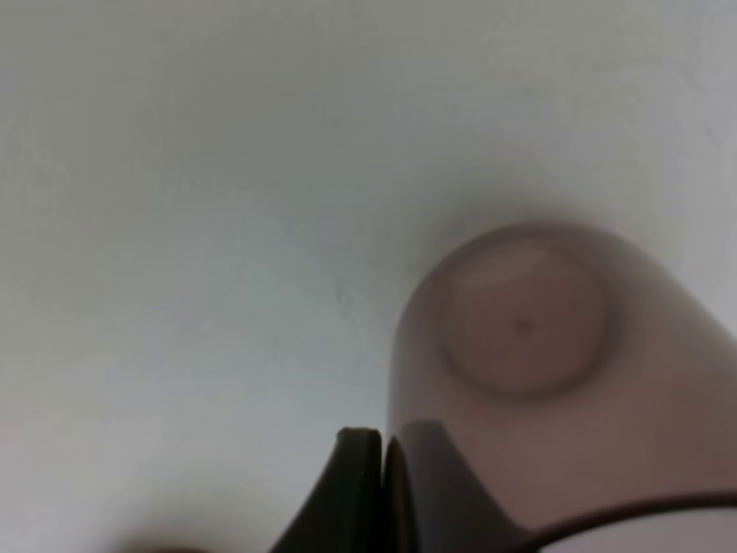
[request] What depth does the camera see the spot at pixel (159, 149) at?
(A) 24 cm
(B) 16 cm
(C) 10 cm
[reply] (B)
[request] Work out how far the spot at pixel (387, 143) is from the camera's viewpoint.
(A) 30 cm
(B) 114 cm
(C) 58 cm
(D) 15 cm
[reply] (D)
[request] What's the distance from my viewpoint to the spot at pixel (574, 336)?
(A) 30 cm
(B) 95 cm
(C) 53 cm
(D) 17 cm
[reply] (D)
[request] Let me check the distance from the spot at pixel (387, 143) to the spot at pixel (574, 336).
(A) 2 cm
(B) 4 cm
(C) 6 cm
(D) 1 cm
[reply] (C)
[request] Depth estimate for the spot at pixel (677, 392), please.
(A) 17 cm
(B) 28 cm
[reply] (A)
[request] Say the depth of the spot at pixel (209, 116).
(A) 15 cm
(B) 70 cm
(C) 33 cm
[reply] (A)
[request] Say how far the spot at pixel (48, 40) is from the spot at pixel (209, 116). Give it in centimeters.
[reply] 4 cm
